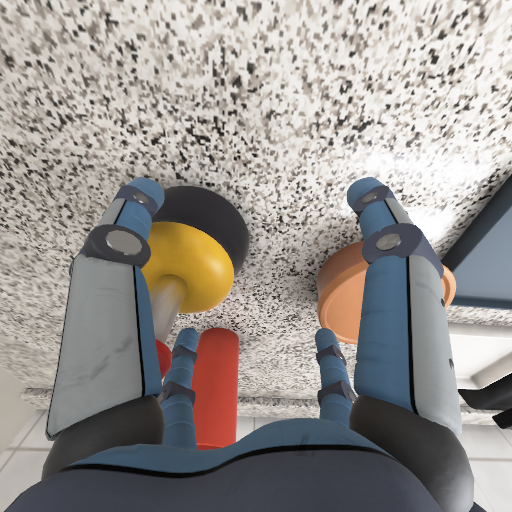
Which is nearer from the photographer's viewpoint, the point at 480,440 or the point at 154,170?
the point at 154,170

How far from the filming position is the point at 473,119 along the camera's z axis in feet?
0.423

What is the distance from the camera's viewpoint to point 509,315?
247 millimetres

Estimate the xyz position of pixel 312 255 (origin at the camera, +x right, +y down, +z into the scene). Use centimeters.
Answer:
(5.9, -0.1, 19.3)

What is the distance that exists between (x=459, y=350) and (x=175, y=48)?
1.606 feet

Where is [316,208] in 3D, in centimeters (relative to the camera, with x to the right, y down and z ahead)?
(5.4, -4.2, 16.4)

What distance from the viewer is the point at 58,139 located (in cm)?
13.5

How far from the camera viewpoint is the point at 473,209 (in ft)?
0.542

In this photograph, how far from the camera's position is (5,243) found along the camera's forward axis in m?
0.184

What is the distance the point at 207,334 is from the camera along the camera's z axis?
25.3 centimetres

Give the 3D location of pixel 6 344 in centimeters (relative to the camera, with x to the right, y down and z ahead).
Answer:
(-38.3, 13.6, 28.5)

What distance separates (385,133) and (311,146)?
0.172 feet

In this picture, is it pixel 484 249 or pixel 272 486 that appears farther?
pixel 484 249

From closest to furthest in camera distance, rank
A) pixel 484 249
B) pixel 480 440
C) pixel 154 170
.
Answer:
pixel 154 170 → pixel 484 249 → pixel 480 440

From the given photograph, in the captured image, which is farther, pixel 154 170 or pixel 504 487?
pixel 504 487

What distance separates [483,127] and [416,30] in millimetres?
83

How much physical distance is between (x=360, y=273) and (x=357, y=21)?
15.2cm

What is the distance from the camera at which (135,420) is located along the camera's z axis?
0.036 m

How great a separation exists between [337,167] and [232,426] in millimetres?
257

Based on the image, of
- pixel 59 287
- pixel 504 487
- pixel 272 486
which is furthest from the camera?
pixel 504 487

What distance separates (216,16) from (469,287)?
13.25 inches

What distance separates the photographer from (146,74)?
116 millimetres

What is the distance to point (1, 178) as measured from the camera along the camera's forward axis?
15.0 centimetres
